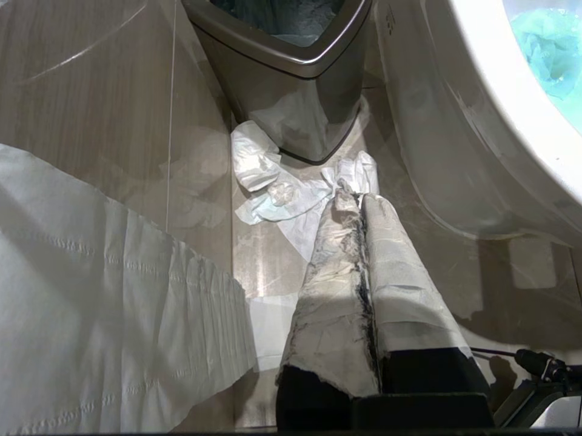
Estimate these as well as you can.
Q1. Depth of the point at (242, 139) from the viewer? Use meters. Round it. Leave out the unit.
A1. 0.74

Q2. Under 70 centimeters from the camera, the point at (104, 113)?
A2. Yep

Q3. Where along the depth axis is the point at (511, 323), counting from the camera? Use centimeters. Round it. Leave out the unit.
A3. 63

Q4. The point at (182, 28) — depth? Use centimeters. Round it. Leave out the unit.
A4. 56

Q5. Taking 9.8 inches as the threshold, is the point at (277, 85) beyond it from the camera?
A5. Yep

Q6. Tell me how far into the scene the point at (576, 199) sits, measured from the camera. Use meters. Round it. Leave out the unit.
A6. 0.22

